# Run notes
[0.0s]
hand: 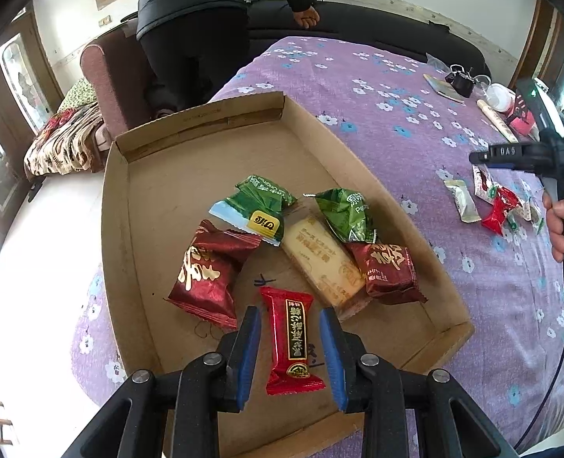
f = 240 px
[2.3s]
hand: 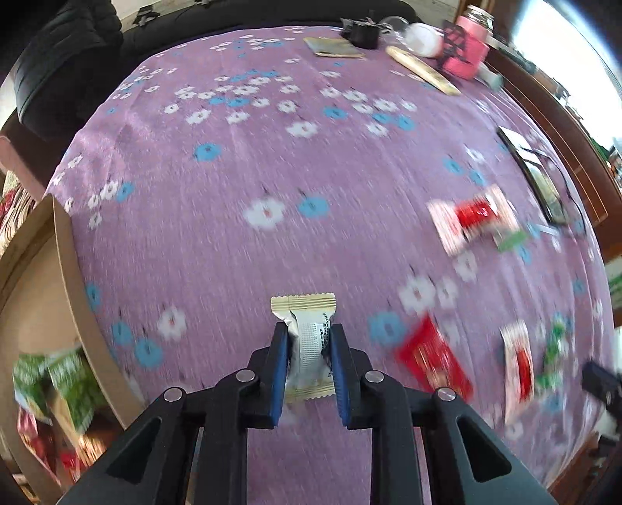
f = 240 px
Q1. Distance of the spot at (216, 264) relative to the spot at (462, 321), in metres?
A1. 0.162

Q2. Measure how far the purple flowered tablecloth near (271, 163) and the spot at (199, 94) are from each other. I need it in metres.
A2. 0.168

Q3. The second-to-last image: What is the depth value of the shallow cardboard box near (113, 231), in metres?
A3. 0.150

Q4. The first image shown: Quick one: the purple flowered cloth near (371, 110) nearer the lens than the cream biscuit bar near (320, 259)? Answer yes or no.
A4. no

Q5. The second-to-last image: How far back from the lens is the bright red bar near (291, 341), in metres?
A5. 0.123

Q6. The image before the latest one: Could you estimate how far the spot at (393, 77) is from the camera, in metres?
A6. 0.398

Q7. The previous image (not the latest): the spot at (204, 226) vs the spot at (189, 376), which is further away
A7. spot at (204, 226)

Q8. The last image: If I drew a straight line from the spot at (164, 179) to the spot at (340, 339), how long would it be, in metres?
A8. 0.178

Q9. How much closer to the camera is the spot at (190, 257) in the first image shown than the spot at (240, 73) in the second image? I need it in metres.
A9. 0.093

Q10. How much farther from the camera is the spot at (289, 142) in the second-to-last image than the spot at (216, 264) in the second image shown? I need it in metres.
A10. 0.114

